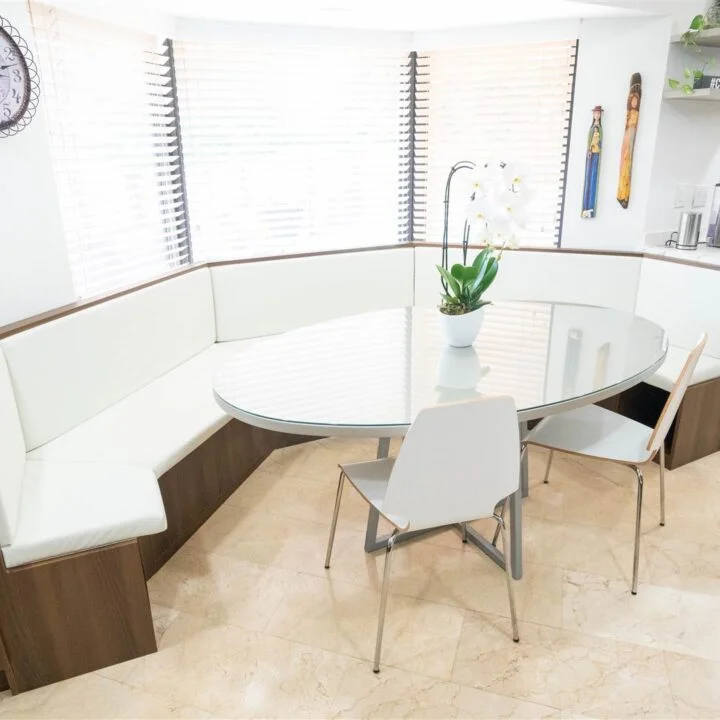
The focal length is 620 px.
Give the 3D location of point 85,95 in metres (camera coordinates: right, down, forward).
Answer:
(-1.22, -1.18, 2.74)

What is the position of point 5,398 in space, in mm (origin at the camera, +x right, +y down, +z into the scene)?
(-1144, 124, 1989)

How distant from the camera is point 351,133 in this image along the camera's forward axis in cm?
381

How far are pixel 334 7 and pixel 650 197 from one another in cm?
201

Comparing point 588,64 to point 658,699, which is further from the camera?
point 588,64

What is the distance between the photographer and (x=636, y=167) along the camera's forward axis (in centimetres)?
347

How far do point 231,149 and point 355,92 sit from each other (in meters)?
0.86

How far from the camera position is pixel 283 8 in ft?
10.1

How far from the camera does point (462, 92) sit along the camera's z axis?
3754mm

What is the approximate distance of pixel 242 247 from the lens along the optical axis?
12.2 feet

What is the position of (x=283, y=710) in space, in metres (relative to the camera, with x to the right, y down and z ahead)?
(-0.21, 0.97, 1.71)

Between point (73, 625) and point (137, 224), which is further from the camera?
point (137, 224)

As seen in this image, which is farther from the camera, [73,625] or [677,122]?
[677,122]

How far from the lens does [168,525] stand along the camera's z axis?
237 cm

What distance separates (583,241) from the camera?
374cm

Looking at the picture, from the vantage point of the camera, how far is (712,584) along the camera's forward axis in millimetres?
2176

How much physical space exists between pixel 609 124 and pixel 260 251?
214cm

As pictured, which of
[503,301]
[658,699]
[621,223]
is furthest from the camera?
[621,223]

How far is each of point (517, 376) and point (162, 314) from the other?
167 centimetres

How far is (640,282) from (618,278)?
0.38 ft

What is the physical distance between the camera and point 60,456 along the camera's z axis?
216 centimetres

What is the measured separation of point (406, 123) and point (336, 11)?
91cm

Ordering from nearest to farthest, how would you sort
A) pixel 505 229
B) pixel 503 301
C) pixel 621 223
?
pixel 505 229 < pixel 503 301 < pixel 621 223
